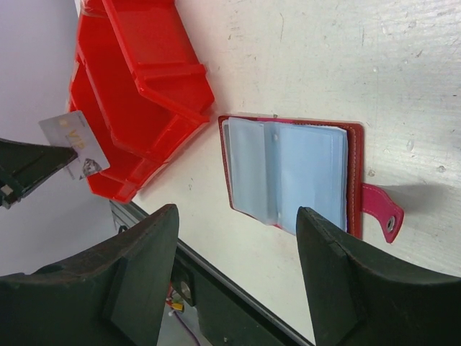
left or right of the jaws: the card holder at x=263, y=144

Right, that's it.

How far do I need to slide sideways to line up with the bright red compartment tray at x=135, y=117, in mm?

It's 128 millimeters to the left.

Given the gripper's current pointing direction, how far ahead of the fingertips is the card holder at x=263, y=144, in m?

0.113 meters.

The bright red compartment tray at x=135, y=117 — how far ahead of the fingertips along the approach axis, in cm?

21.8 centimeters or so.

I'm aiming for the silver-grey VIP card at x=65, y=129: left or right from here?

Left, that's it.

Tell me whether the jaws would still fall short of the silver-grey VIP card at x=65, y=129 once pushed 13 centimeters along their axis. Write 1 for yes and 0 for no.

1

